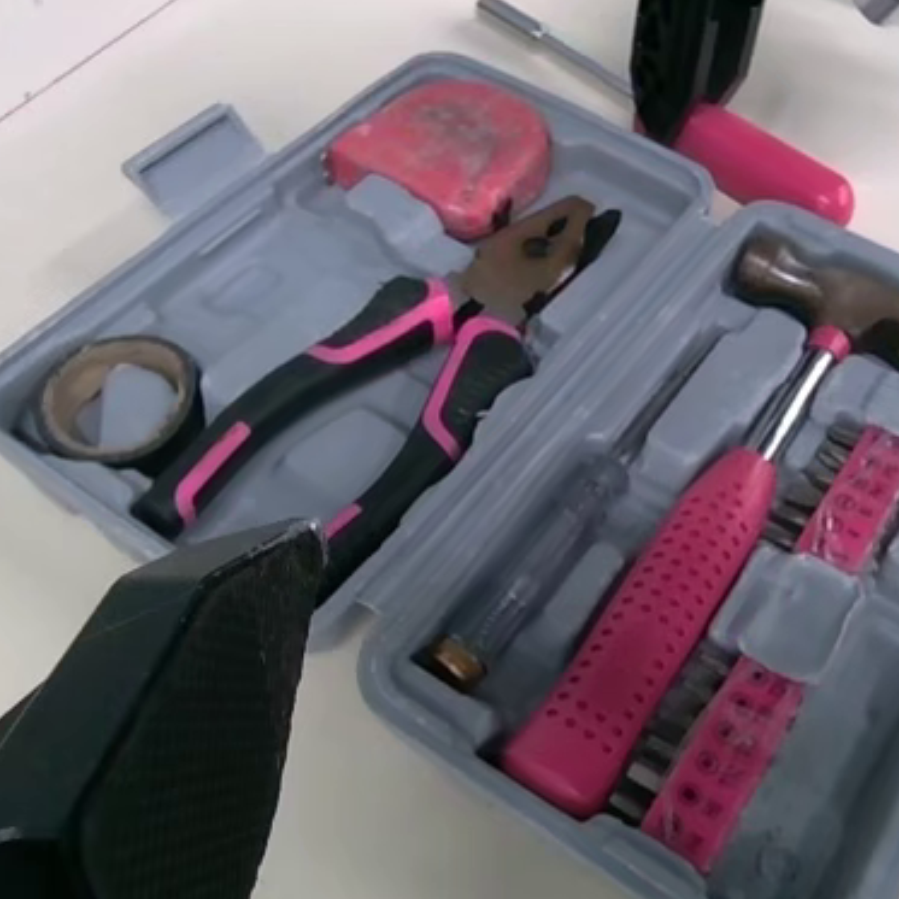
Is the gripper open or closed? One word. Open
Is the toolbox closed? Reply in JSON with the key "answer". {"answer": "no"}
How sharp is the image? The image is slightly soft and grainy, but the tools are still easy to make out.
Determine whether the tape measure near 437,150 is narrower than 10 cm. Yes
